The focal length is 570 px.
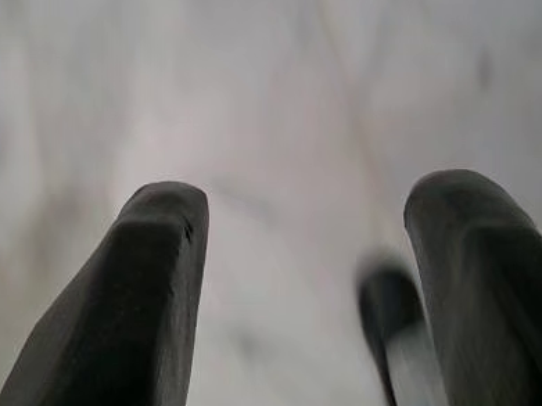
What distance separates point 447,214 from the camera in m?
0.088

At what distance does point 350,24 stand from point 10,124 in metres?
0.460

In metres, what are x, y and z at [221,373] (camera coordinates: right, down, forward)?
(-0.059, 0.201, 0.676)

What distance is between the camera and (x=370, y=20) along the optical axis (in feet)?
2.187

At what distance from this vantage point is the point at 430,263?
0.308ft

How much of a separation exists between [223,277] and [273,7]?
334 mm

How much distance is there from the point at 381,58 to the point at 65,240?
0.445 meters

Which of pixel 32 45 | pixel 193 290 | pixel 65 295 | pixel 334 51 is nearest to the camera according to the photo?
pixel 65 295

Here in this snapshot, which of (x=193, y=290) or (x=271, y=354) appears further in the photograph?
(x=271, y=354)

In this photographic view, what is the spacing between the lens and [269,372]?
0.670 m

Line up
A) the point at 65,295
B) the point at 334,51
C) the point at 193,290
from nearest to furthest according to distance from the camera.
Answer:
the point at 65,295 → the point at 193,290 → the point at 334,51

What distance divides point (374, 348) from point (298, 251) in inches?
5.56

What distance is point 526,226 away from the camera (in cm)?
7.7

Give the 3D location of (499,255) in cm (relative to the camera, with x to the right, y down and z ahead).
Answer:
(2.9, 0.7, 7.1)

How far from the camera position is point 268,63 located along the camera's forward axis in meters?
0.678

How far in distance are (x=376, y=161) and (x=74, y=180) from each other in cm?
37.1

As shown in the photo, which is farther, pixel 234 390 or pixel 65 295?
pixel 234 390

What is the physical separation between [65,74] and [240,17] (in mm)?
241

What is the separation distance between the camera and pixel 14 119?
73.8 centimetres

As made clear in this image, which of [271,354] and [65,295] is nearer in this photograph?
[65,295]

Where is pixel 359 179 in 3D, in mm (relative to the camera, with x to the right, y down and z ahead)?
(105, -28, 666)

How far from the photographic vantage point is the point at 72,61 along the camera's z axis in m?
0.724

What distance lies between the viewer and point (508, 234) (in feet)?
0.245
